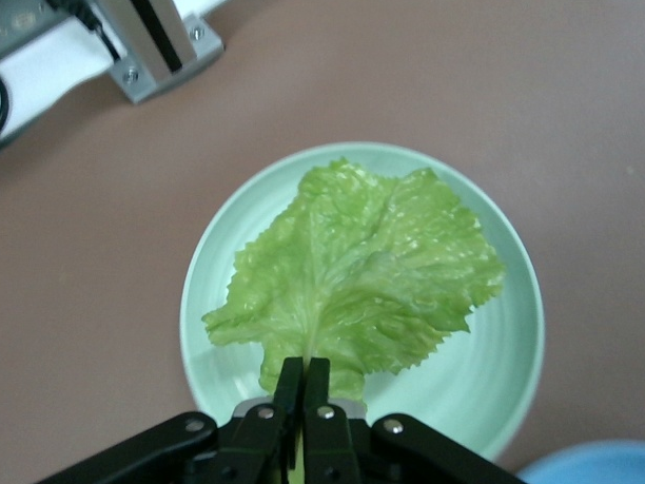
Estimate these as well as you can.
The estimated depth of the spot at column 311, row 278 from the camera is 174 mm.
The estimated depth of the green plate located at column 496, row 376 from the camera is 219 mm.
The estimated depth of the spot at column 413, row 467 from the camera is 98 mm.
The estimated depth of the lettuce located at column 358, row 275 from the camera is 171 mm.
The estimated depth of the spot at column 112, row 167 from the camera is 283 mm.
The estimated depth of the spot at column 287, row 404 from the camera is 127 mm.
